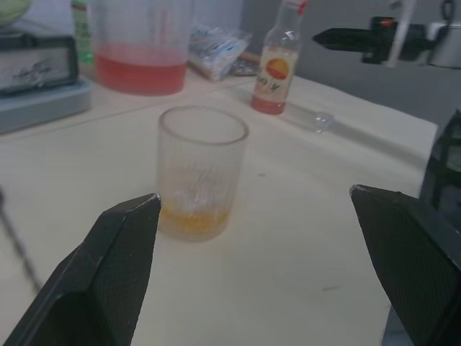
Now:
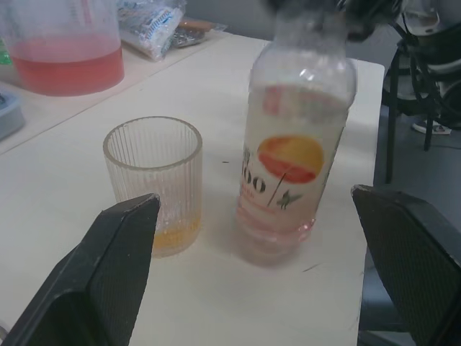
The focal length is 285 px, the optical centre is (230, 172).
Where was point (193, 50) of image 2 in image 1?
[249, 79]
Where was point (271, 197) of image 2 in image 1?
moved
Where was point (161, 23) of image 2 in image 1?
[226, 50]
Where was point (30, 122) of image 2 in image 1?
[95, 108]
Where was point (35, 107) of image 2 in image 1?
[102, 98]
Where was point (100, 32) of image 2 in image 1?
[172, 45]
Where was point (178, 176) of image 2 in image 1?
[220, 157]
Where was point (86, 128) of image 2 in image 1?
[140, 122]
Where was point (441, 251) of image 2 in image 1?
on the gripper
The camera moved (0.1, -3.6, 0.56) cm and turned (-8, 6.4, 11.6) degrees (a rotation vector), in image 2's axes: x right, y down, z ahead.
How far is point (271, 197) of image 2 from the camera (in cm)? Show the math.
Match in image 1: it moved, so can't triangulate
Depth ~ 19.0 cm
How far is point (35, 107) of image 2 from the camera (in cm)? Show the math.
Match in image 1: (102, 98)
Lens distortion: small
Corrected for the turn = (102, 98) rotated by (8, -6.4, -11.6) degrees = (37, 82)
Shift in y = 82 - 107 = -25 px
Pixels from centre = 82 - 172 = -90 px
Depth = (focal length * move down - pixels from centre * move ahead) / shift = (285 * (-3.6) - (-90) * 0.56) / (-25) = (-1026 - (-50.4)) / (-25) = -975.6 / (-25) = 39.0 cm
